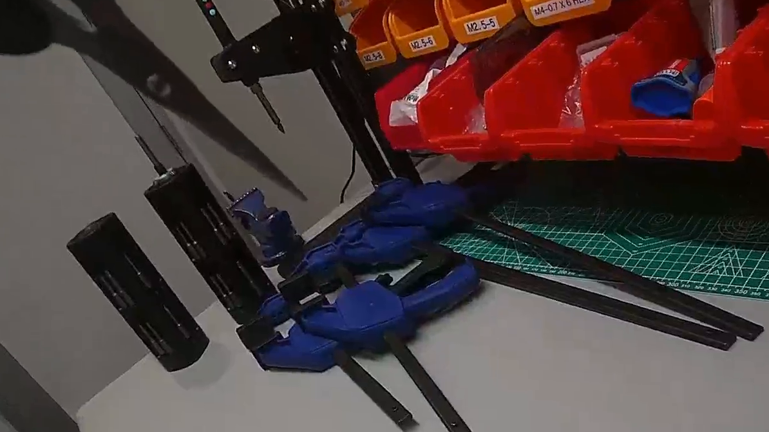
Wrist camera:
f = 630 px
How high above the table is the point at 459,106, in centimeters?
about 12.6 cm
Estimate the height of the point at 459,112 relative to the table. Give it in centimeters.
about 12.1 cm
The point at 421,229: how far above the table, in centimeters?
about 2.7 cm
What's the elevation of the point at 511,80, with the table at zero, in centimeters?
about 14.8 cm
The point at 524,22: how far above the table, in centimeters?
about 17.3 cm
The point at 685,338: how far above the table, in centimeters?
about 0.0 cm
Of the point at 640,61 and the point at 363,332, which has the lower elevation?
the point at 363,332
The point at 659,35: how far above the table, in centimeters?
about 14.4 cm
